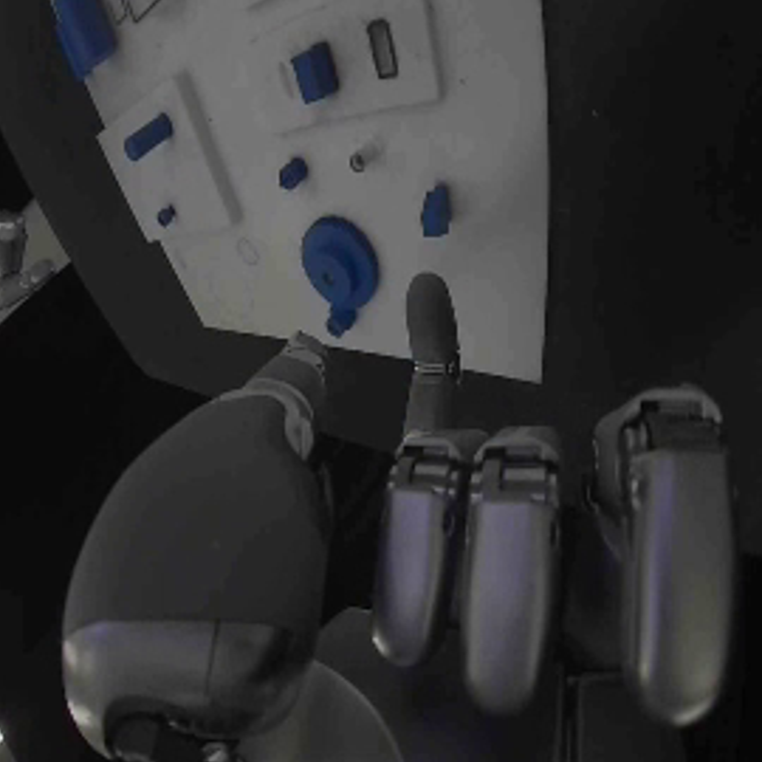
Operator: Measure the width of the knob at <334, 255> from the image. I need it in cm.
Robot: 5 cm.
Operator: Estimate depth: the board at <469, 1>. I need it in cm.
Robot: 13 cm.
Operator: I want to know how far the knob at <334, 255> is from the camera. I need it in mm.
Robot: 255 mm.
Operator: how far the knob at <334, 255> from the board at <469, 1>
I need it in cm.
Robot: 15 cm.
